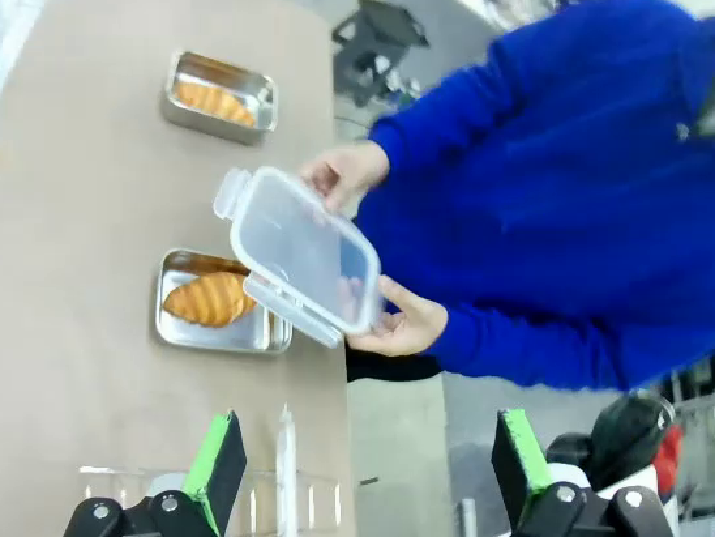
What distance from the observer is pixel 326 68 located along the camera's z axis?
37.78 inches

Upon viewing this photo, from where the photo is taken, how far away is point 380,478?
169.2 cm

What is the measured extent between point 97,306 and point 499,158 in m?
0.547

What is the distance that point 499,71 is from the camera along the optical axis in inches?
22.55

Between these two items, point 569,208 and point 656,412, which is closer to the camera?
point 569,208

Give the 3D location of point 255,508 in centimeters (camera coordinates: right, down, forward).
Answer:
(-13.3, 31.8, 56.2)

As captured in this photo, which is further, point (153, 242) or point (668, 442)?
point (668, 442)

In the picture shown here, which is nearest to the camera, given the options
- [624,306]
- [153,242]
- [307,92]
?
[624,306]

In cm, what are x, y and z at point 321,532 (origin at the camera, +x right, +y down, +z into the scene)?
(-4.8, 37.5, 60.2)

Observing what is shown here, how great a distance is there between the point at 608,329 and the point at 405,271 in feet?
1.002

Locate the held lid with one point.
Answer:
(300, 254)

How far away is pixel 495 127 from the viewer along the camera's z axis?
23.68 inches

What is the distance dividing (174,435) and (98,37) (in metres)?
0.653

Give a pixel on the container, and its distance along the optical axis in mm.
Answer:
[180, 333], 592 mm

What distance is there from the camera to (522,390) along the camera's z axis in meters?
2.424

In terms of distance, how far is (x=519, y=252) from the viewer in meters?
0.574

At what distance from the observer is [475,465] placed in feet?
6.558

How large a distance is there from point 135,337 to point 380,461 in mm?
1390

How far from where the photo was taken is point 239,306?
2.032ft
